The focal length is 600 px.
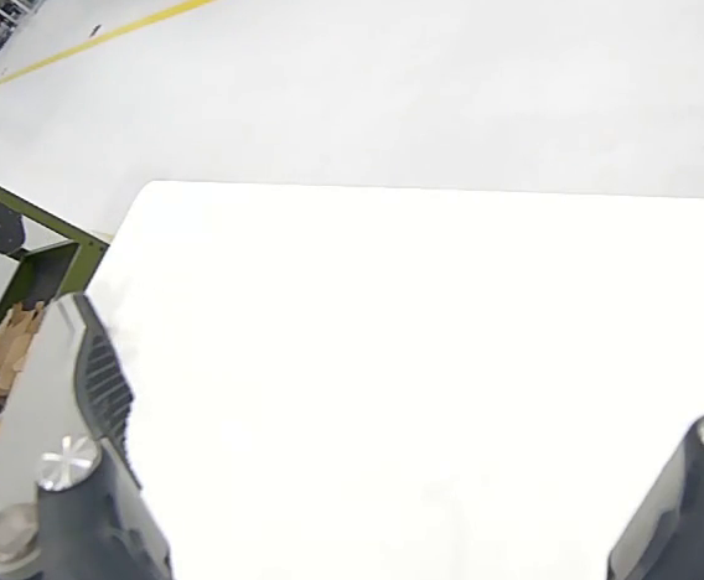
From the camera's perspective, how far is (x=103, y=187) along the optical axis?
8.364 ft

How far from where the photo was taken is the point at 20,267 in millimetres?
1471

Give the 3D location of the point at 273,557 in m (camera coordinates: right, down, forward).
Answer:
(-0.057, 0.188, 0.431)

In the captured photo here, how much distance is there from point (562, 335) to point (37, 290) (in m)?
1.27

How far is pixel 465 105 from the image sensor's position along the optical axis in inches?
55.81

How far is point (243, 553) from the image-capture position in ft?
1.48

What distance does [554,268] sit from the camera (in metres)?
0.37

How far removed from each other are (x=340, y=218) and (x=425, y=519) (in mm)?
271

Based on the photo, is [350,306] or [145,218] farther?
[145,218]

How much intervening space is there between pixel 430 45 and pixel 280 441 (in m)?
1.42

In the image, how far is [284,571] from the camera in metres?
0.42

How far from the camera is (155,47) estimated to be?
296.6 centimetres

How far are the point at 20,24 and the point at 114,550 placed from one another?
5.86 metres

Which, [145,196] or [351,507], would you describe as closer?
[351,507]

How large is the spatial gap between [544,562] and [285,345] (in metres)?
0.28

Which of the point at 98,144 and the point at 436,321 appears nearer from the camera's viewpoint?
the point at 436,321

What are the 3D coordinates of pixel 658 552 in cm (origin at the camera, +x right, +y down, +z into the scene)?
(3.4, 3.0, 6.3)

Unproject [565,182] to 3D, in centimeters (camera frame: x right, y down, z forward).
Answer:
(42.1, -21.5, 114.2)

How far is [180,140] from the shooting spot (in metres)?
2.32

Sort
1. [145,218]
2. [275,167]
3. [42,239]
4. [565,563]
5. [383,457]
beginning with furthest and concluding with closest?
[275,167], [42,239], [145,218], [383,457], [565,563]

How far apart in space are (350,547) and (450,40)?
147.2cm

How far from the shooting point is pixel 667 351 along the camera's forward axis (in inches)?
11.82

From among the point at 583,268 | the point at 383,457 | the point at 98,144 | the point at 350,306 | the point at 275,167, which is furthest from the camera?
the point at 98,144
